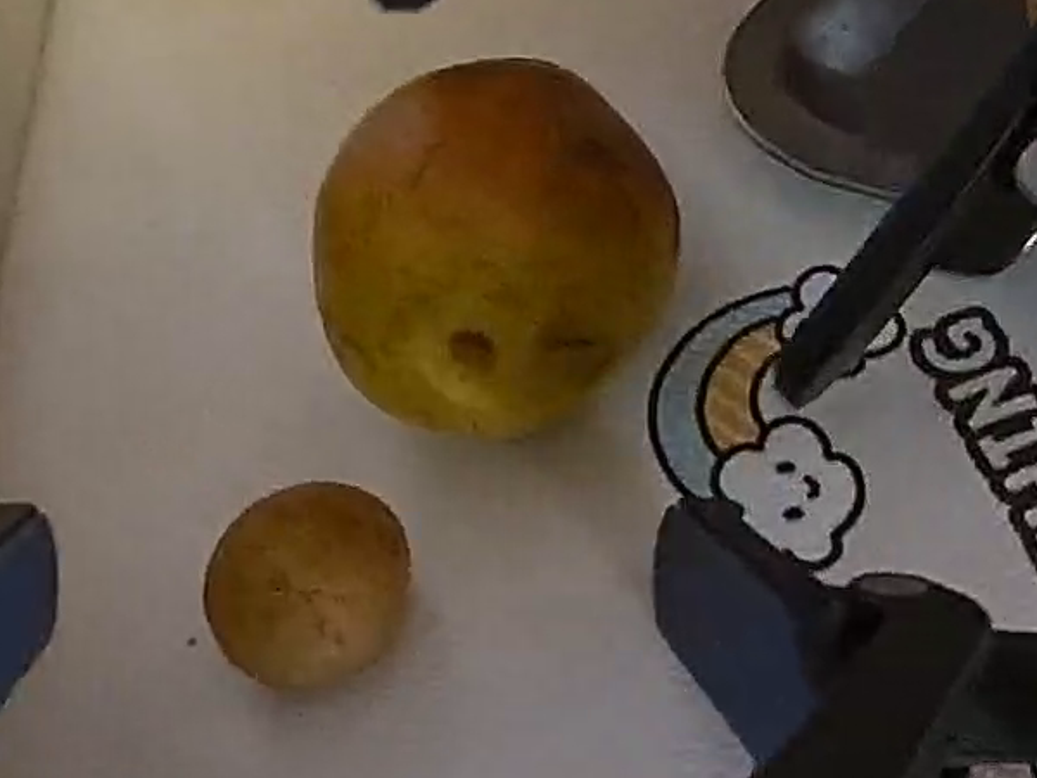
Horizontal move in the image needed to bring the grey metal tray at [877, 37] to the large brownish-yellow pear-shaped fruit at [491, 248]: left.
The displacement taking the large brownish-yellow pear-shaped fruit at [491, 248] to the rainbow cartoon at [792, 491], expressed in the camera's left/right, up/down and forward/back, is 43 mm right, 34 mm down and 7 mm forward.
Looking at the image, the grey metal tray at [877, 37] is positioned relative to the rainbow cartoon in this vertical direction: up.
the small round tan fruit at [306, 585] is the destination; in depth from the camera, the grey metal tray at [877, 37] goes closer
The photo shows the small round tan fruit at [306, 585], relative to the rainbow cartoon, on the left.
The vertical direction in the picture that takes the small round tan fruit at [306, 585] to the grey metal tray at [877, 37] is up.
